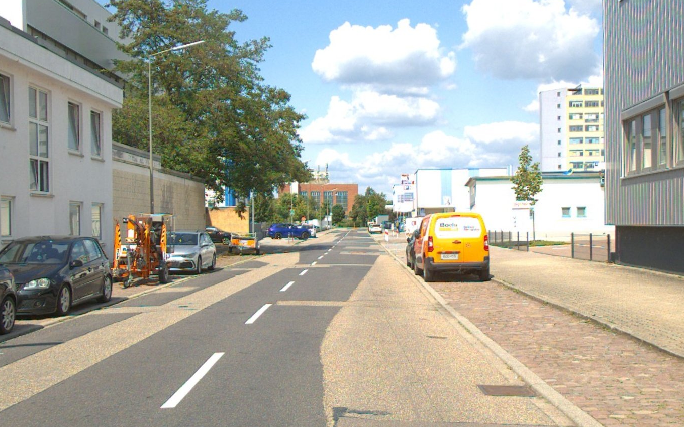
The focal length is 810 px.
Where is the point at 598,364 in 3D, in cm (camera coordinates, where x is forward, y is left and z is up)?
(944, -300, -168)

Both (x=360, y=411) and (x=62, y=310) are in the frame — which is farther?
(x=62, y=310)

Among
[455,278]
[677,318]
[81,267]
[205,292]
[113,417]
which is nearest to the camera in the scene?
[113,417]

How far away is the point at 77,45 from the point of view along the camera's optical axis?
43542mm

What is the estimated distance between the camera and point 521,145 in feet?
156

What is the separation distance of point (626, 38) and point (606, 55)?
2.08m

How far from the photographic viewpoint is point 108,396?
795 centimetres

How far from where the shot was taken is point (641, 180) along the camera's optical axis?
70.9 ft

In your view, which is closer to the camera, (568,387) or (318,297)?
(568,387)

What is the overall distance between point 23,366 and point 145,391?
292cm

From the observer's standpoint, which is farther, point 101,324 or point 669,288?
point 669,288

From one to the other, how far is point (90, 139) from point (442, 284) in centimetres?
1335

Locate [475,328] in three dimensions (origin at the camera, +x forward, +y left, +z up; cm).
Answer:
(1295, -213, -176)

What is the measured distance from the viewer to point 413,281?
22.5 meters

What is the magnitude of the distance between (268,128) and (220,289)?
91.5 feet

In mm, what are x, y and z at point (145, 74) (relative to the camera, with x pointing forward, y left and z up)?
(46160, 11136, 7505)

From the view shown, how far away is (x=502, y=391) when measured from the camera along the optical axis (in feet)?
27.3

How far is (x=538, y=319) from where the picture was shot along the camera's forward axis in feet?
44.6

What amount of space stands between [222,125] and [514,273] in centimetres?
2395

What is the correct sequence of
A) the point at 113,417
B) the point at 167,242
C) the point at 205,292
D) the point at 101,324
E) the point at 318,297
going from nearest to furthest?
the point at 113,417 < the point at 101,324 < the point at 318,297 < the point at 205,292 < the point at 167,242

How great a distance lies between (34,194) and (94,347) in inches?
508

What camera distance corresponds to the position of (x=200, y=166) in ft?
144

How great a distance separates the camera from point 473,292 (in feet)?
61.6
